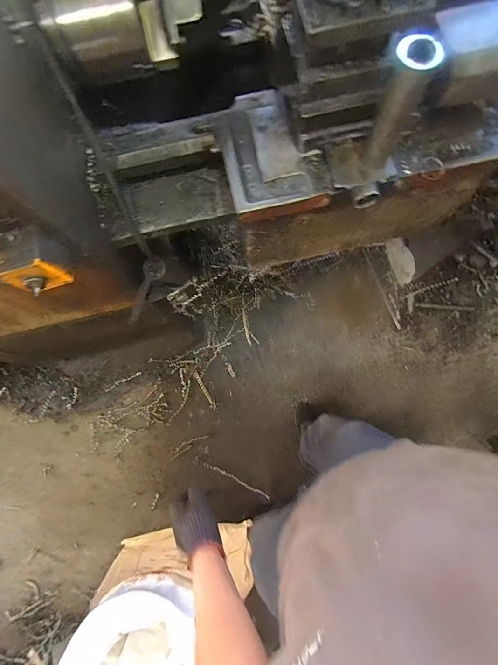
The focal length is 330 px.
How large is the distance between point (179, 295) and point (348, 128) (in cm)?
56.1

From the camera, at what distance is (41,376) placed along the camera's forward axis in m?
1.39

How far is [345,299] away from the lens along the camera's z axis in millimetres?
1422

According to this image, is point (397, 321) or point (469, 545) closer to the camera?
point (469, 545)

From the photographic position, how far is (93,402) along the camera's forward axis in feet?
4.41

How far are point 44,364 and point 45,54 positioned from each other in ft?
3.99

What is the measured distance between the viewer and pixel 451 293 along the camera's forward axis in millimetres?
1370

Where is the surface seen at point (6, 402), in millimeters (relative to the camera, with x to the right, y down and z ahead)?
(-987, 284, 1355)

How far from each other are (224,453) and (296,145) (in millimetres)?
1094

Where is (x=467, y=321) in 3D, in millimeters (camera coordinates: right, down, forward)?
(900, -47, 1367)

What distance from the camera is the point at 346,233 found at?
2.308 feet

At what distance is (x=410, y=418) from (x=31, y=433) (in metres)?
1.50

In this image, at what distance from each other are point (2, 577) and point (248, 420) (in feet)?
3.52

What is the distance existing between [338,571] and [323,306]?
1232mm

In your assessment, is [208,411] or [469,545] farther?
[208,411]

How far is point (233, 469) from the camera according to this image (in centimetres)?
127.6

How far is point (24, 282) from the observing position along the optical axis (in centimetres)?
48.8

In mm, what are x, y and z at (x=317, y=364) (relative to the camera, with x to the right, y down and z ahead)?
(281, 134, 1370)

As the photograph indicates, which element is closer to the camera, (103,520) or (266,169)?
(266,169)

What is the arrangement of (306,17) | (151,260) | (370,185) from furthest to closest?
(151,260) → (370,185) → (306,17)

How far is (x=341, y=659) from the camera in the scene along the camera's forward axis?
0.666 ft

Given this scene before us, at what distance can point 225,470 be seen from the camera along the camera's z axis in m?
1.27

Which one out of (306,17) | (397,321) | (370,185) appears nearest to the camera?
(306,17)
